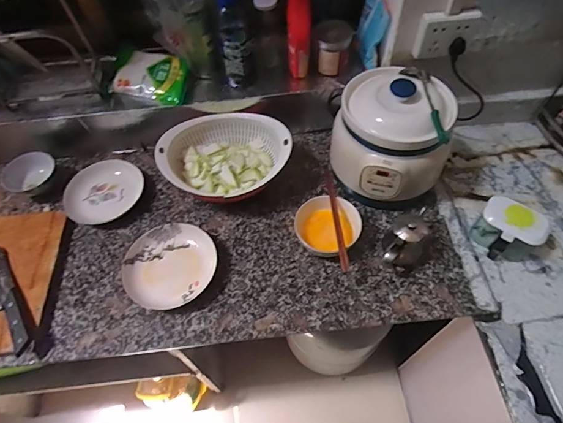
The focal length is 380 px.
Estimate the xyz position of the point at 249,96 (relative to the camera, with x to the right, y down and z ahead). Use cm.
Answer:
(-7.2, -25.7, 84.7)

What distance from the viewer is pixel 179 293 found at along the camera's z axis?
0.711m

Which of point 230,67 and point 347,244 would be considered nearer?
point 347,244

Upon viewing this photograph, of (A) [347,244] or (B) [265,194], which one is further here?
(B) [265,194]

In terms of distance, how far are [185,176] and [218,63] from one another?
254mm

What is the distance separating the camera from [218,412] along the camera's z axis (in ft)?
4.153

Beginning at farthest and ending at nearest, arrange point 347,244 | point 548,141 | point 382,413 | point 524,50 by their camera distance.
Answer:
point 382,413 > point 548,141 > point 524,50 > point 347,244

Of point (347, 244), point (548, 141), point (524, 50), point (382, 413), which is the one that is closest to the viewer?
point (347, 244)

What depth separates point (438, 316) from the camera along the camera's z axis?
68.9cm

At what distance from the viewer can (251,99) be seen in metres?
0.846

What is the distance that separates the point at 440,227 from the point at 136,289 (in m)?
0.622

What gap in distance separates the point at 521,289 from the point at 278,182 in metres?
0.527

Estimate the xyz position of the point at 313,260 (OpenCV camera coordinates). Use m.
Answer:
(0.064, 0.098, 0.754)

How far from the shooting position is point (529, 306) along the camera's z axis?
27.43 inches

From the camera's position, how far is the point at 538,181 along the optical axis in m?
0.850

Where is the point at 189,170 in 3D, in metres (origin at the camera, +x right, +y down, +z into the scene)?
(-0.197, -0.087, 0.812)

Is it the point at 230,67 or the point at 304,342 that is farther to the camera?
the point at 304,342

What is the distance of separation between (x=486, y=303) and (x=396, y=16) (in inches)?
22.26

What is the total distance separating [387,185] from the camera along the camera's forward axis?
0.730m

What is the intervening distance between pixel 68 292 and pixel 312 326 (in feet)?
1.539

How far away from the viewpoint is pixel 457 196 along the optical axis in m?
0.846

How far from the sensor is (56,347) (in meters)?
0.671

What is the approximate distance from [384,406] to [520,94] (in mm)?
994
